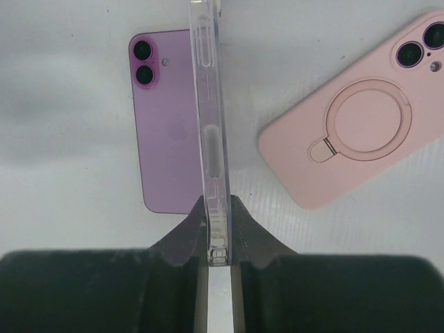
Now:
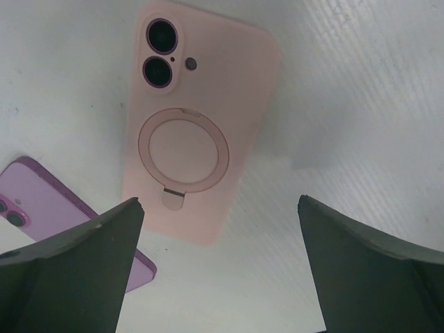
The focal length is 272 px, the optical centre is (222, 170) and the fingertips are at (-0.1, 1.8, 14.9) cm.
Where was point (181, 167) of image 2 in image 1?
[354, 131]
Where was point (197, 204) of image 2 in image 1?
[337, 167]
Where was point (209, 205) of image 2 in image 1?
[345, 174]
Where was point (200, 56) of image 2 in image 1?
out of view
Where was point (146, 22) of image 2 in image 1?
[435, 19]
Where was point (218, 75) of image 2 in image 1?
out of view
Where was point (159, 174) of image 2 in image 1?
[332, 124]
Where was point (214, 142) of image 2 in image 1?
[397, 131]
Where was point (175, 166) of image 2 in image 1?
[352, 127]
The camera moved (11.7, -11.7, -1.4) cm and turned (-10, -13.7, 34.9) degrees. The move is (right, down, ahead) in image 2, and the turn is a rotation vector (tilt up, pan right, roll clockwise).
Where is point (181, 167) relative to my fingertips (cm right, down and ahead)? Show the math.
Same point in image 1: (354, 131)
Lens distortion: small
Corrected for the turn = (354, 131) rotated by (10, 13.7, -34.9) degrees = (380, -35)
Disparity in y = -35 - 167 = -202 px
Pixels from centre = -35 - 170 = -205 px
Depth = (focal length · move down - pixels from centre · move ahead) / disparity = (272 · (-11.7) - (-205) · (-1.4)) / (-202) = (-3182.4 - 287) / (-202) = -3469.4 / (-202) = 17.2 cm
Right of the camera = (x - centre x) · depth / focal length = (181 - 222) · 17.2 / 272 = -2.6 cm
Down from the camera = (y - centre y) · depth / focal length = (167 - 170) · 17.2 / 272 = -0.2 cm
Offset = (right, down, depth) - fingertips = (-2.6, -0.2, 17.2) - (-0.1, 1.8, 14.9) = (-2.5, -2.0, 2.3) cm
Would closing now pinch that exact spot? no
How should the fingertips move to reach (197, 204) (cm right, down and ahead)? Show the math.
Same point in image 1: (337, 167)
Lens distortion: small
Corrected for the turn = (337, 167) rotated by (10, 13.7, -34.9) degrees = (383, 18)
Disparity in x = 383 - 197 = 186 px
Pixels from centre = 383 - 222 = 161 px
Depth = (focal length · move right - pixels from centre · move ahead) / disparity = (272 · 11.7 - 161 · (-1.4)) / 186 = (3182.4 - (-225.4)) / 186 = 3407.8 / 186 = 18.3 cm
Right of the camera = (x - centre x) · depth / focal length = (197 - 222) · 18.3 / 272 = -1.7 cm
Down from the camera = (y - centre y) · depth / focal length = (204 - 170) · 18.3 / 272 = 2.3 cm
Offset = (right, down, depth) - fingertips = (-1.7, 2.3, 18.3) - (-0.1, 1.8, 14.9) = (-1.6, 0.5, 3.4) cm
Would closing now pinch that exact spot? no
